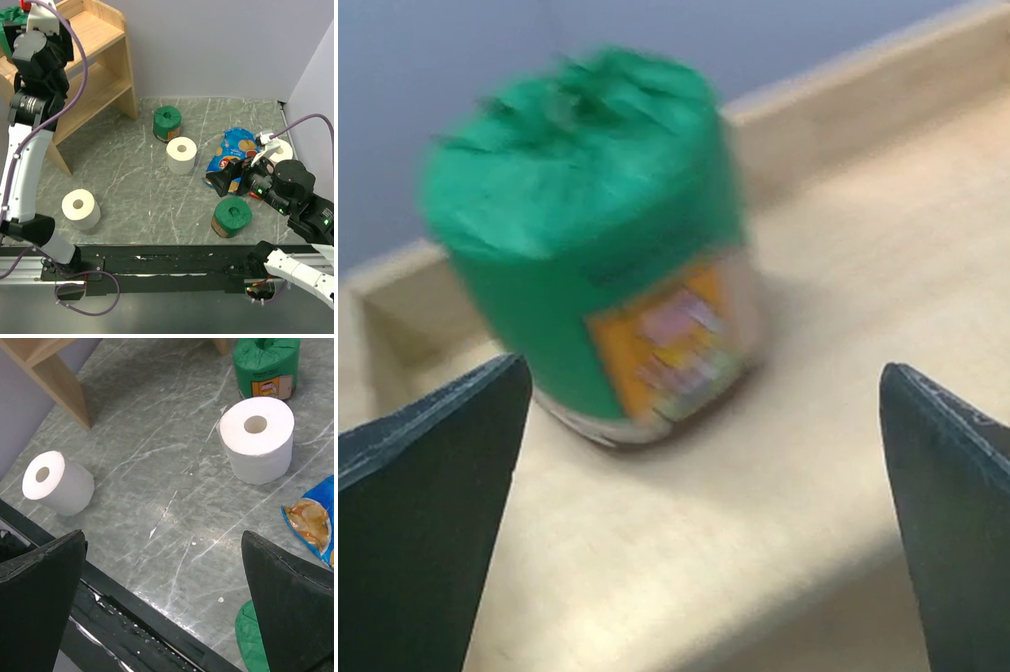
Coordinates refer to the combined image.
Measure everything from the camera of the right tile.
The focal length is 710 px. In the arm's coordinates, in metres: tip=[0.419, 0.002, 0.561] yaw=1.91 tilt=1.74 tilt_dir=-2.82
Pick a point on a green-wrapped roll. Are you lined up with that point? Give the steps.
Green-wrapped roll: at (589, 240)
Spot straight below the gripper: (763, 626)
Offset right in the picture ≈ -0.039 m
Offset up in the picture ≈ 0.068 m
Picture right, in the arm's axes = (cos(yaw), sin(yaw)) = (cos(1.91), sin(1.91)) = (-0.333, 0.943)
Picture up, in the arm's axes = (-sin(yaw), cos(yaw)) = (-0.943, -0.333)
Move = offset right · picture right + offset up · picture up = -0.039 · (-0.333, 0.943) + 0.068 · (-0.943, -0.333) = (-0.051, -0.059) m
Target = tip + move = (0.419, 0.002) + (-0.051, -0.059) = (0.368, -0.057) m
Distance to move = √((-0.051)² + (-0.059)²) = 0.078 m
Lined up (within 0.02 m)? 0.078 ≥ 0.02, so no
